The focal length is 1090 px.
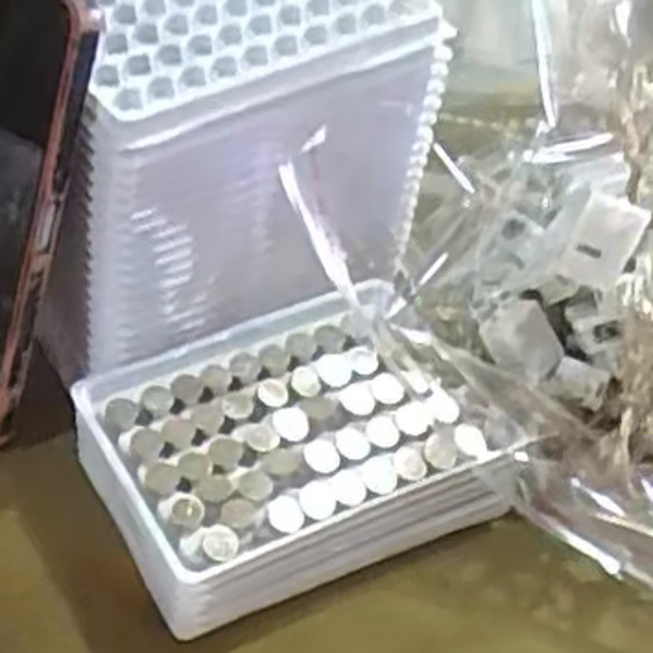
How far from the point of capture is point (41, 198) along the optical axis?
352 millimetres

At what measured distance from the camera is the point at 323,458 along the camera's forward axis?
36.0cm

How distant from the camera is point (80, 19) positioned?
329 millimetres

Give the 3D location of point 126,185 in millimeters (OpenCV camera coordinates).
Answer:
(-64, -45, 353)

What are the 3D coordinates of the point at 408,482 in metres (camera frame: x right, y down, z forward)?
(0.026, 0.050, 0.358)

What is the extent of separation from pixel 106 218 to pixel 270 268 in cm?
6.7

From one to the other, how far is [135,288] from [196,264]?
23 millimetres

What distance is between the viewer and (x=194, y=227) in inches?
14.94

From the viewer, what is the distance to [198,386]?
0.378 metres

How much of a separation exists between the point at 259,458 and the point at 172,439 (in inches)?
1.18

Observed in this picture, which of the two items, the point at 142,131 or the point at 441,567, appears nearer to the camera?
the point at 142,131

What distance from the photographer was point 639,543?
35.5 cm

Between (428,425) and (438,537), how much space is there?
0.134 feet

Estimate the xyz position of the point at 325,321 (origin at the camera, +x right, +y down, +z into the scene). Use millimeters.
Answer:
(-1, -1, 408)

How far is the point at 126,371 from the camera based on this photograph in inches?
15.11

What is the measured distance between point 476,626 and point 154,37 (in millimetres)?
222

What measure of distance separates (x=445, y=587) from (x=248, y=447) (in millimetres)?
83

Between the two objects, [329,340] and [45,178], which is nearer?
[45,178]

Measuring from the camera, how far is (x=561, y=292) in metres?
0.381

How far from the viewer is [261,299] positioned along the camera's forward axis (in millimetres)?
413
